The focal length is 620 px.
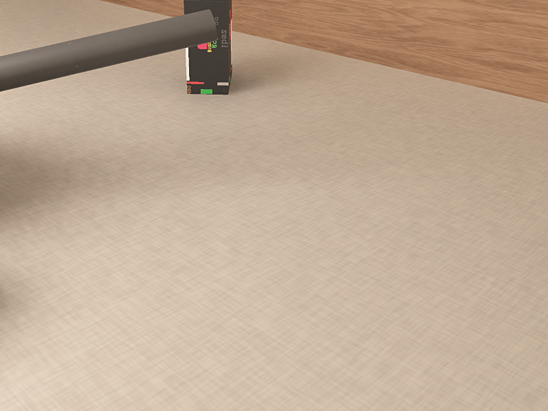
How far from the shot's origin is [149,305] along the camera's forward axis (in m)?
0.332

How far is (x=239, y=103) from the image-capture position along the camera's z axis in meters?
0.652

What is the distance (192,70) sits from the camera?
666 millimetres

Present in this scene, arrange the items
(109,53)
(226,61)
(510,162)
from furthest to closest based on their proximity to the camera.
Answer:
(226,61), (510,162), (109,53)

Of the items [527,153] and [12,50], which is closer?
[527,153]

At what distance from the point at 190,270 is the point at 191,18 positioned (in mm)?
179

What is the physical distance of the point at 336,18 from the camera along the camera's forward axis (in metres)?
1.099

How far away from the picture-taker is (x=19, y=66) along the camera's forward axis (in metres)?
0.402

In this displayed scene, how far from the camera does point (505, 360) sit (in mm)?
301

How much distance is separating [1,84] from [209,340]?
8.96 inches

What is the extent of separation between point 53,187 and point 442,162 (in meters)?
0.314

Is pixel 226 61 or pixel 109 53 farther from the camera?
pixel 226 61

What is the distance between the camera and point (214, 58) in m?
0.661

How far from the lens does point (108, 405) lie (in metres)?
0.268

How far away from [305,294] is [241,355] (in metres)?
0.062

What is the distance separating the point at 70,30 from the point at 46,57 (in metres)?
0.606

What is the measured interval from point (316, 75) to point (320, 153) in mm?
254

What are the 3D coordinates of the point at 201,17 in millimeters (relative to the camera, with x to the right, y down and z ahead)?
(-50, -130, 426)

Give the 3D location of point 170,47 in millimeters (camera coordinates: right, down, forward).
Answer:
(-71, -109, 427)

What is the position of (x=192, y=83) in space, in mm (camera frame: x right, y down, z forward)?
(-89, -132, 673)

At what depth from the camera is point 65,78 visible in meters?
0.721

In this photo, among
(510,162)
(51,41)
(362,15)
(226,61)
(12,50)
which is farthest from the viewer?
(362,15)

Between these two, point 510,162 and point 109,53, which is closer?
point 109,53
